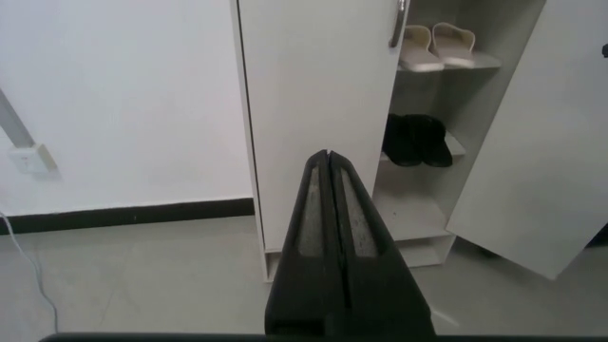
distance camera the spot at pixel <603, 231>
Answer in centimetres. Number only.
104.6

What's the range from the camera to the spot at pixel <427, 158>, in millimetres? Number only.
715

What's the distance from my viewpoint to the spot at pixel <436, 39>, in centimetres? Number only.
64.5

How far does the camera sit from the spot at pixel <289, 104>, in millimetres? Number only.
530

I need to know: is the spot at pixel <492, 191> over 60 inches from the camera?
No

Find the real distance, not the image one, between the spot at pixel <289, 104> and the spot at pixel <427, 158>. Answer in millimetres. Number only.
370

